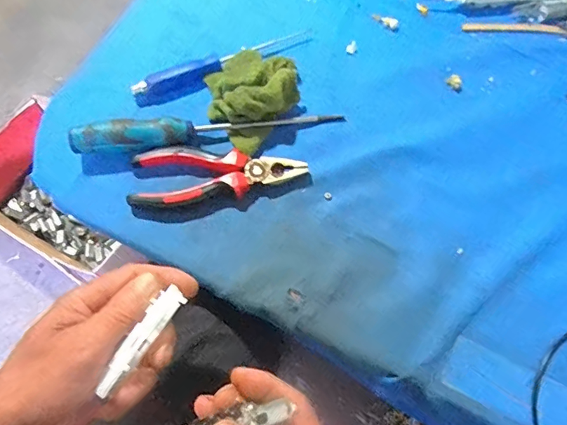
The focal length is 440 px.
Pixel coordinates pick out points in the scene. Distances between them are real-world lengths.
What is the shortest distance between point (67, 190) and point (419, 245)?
32.3 centimetres

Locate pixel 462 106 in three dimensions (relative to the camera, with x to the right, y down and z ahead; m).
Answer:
(0.179, -0.107, 0.446)

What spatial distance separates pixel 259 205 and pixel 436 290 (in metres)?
0.17

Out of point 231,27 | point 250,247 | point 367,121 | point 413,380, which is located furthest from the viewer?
point 231,27

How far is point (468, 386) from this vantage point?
34.6cm

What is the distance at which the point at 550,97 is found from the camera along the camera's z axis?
1.473ft

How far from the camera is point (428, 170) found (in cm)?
41.9

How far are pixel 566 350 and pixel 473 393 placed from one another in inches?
3.39

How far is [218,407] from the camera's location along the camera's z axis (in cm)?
29.6

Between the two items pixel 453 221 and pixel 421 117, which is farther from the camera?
pixel 421 117

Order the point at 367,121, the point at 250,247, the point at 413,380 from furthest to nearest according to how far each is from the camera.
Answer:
the point at 367,121, the point at 250,247, the point at 413,380

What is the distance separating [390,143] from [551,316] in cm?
20.2

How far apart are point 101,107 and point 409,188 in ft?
1.10

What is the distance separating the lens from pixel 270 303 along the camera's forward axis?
1.211ft

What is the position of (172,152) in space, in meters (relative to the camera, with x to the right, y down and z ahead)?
(-0.099, -0.054, 0.399)

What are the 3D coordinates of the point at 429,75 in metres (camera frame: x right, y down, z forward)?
(0.150, -0.140, 0.455)

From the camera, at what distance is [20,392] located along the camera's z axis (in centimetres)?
25.7

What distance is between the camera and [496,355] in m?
0.35

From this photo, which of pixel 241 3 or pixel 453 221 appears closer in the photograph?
pixel 453 221

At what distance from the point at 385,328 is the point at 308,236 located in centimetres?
9.9

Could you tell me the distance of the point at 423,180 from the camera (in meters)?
0.41

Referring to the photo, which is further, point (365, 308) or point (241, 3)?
point (241, 3)

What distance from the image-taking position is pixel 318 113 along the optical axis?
1.434 ft
